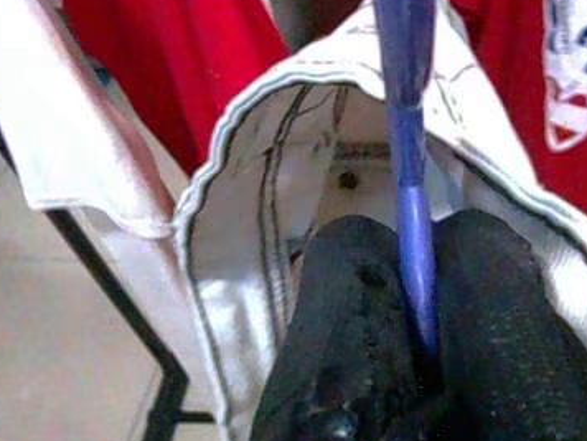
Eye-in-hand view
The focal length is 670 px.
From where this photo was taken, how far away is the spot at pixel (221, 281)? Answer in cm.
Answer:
Approx. 14.7cm
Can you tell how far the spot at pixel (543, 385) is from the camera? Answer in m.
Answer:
Approx. 0.058m
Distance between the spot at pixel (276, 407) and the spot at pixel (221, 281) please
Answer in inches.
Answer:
Approx. 3.4in
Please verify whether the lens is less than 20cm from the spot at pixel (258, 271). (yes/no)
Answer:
Yes
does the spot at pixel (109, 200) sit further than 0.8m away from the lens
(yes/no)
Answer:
No
